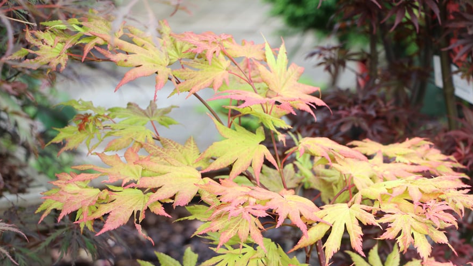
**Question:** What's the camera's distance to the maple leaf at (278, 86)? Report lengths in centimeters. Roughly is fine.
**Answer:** 64 cm

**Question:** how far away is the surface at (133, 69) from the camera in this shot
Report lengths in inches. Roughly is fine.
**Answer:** 24 in

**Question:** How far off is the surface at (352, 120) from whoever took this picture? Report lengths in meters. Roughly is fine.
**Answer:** 0.81 m

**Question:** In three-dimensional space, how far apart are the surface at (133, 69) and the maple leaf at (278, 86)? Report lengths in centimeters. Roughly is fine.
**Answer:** 12 cm

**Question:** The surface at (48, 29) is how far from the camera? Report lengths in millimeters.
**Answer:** 652 mm

